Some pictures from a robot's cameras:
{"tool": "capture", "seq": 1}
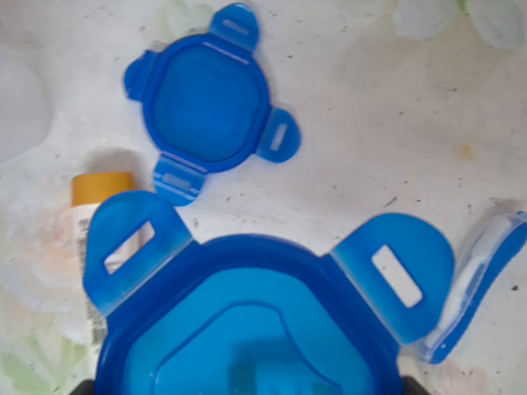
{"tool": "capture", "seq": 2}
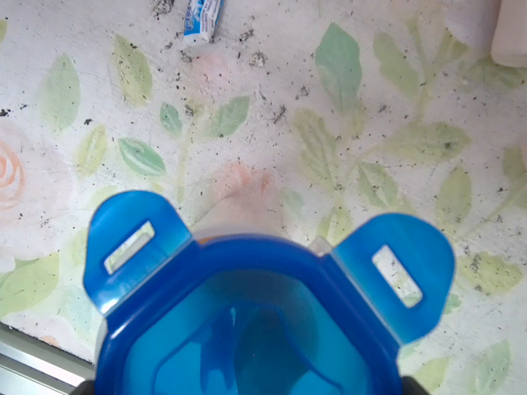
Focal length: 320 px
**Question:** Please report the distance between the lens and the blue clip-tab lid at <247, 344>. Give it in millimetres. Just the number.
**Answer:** 89

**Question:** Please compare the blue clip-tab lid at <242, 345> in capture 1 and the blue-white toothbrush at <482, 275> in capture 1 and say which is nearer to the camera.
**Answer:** blue clip-tab lid

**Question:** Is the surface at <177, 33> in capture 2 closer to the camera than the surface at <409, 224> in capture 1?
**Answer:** no

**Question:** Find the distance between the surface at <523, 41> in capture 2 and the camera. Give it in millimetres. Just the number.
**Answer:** 219

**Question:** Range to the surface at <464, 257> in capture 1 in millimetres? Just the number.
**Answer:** 229

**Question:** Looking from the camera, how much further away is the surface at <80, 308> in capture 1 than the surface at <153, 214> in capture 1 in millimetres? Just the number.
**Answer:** 131

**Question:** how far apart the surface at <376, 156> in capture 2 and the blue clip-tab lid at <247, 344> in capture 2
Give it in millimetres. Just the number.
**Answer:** 183

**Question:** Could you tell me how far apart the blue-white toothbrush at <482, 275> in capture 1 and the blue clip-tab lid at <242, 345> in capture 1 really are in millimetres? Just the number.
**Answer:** 199

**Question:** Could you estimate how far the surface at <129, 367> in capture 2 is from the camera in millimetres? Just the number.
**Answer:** 87

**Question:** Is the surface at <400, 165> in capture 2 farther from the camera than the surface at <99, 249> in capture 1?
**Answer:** yes

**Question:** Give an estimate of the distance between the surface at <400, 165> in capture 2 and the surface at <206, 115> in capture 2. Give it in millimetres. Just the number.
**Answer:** 142

